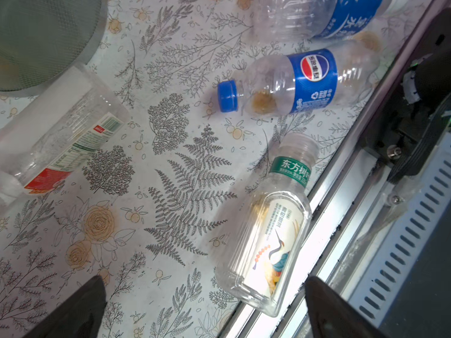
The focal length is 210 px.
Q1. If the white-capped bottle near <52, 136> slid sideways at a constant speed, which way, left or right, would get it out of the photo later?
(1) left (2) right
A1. 2

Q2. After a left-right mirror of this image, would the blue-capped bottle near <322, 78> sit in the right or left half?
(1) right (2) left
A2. 2

